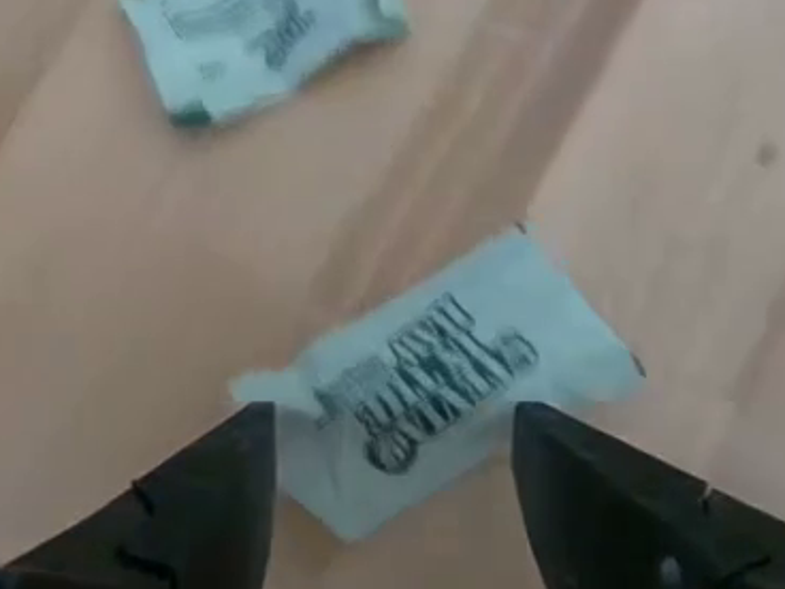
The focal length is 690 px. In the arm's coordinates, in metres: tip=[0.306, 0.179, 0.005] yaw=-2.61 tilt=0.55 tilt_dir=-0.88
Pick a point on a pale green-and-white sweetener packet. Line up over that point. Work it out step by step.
Pale green-and-white sweetener packet: pixel (440, 387)
Spot straight below the gripper: (393, 430)
Offset right in the image ≈ 0.009 m
Offset up in the image ≈ 0.007 m
Image right, in the arm's axes = (cos(yaw), sin(yaw)) = (cos(-2.61), sin(-2.61)) = (-0.862, -0.507)
Image up, in the arm's axes = (-sin(yaw), cos(yaw)) = (0.507, -0.862)
Move = offset right * image right + offset up * image up = 0.009 * (-0.862, -0.507) + 0.007 * (0.507, -0.862) = (-0.004, -0.011) m
New position = tip + move = (0.306, 0.179) + (-0.004, -0.011) = (0.302, 0.168) m
Length of the move = sqrt((-0.004)^2 + (-0.011)^2) = 0.012 m
Already lined up (within 0.02 m)? 0.012 < 0.02, so yes
